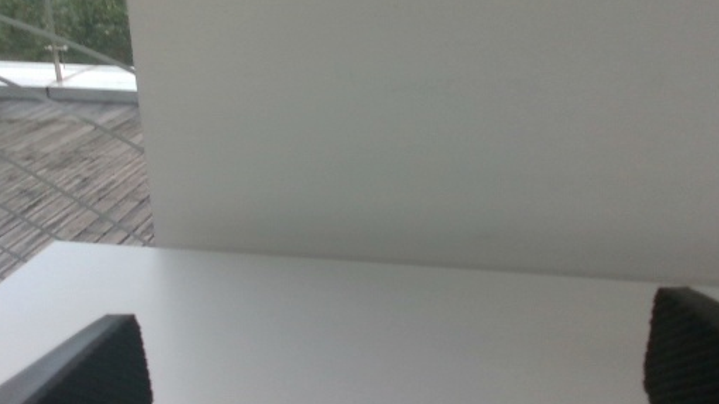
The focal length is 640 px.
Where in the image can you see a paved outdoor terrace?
(3, 163)

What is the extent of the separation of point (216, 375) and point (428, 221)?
26.9 cm

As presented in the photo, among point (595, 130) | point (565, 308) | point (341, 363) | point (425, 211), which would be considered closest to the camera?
point (341, 363)

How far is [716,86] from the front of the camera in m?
0.55

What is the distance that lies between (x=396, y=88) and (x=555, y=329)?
252 millimetres

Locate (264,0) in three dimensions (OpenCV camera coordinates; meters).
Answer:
(-0.083, -0.178, 0.566)

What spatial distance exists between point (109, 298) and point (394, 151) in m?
0.28

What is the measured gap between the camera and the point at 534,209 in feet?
2.02

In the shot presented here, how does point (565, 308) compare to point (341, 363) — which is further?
point (565, 308)

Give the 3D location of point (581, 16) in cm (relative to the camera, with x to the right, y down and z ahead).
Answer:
(18.9, -15.9, 54.1)

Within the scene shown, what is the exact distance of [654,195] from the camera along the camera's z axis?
59.2cm

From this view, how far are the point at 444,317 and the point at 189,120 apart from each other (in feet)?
1.00

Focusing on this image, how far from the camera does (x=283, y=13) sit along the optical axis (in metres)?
0.57

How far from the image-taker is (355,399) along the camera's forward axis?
42.1 centimetres

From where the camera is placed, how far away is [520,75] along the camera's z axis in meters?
0.57

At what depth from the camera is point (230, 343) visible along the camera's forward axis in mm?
482

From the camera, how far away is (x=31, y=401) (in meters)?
0.08

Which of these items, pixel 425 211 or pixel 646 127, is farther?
pixel 425 211
